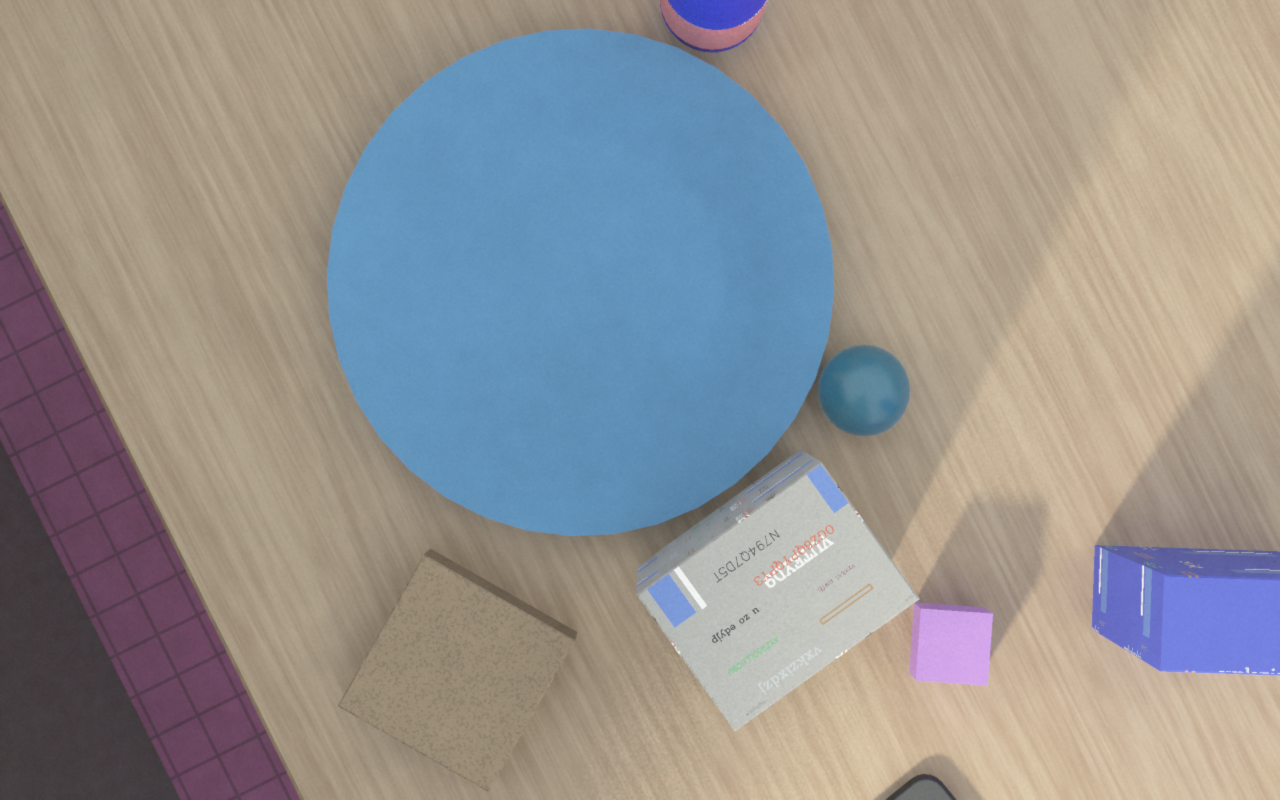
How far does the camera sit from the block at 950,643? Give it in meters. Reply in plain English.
Depth: 1.3 meters.
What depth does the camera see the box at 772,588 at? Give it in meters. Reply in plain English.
1.2 meters from the camera.
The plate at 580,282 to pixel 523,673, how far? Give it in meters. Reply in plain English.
That's roughly 0.2 meters.
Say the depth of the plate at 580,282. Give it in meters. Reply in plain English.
About 1.3 meters from the camera.
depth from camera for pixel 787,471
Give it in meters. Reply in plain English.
I'd estimate 1.3 meters.
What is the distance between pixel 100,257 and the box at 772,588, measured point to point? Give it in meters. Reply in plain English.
Estimated: 0.4 meters.
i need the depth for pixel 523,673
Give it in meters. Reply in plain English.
I'd say 1.3 meters.
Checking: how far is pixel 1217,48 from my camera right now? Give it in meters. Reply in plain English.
It's about 1.3 meters away.
